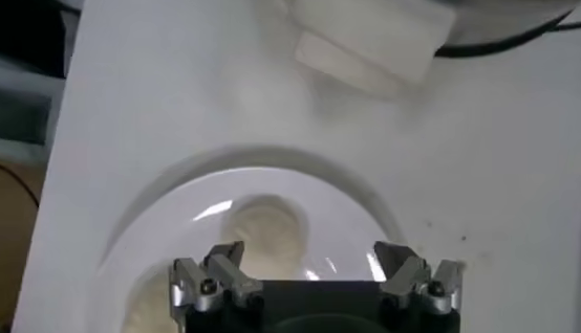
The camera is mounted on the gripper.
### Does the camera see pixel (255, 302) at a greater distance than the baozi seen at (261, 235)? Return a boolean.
False

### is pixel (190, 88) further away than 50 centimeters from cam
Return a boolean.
False

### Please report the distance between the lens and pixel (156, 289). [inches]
About 12.6 inches

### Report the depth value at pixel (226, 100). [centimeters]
About 35.0 centimeters

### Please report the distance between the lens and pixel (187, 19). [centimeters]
About 35.3 centimeters

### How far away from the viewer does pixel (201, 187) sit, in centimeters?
About 31.9 centimeters

